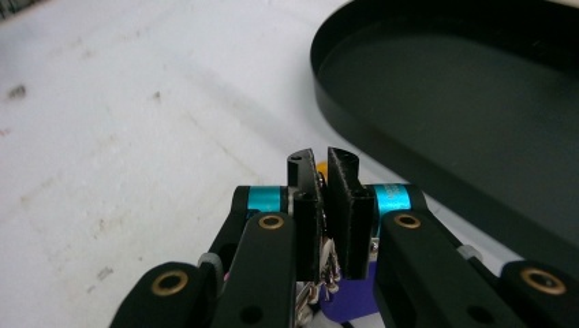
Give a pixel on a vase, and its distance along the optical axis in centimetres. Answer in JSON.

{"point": null, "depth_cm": null}

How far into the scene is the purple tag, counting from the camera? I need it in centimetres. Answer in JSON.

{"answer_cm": 11.5}

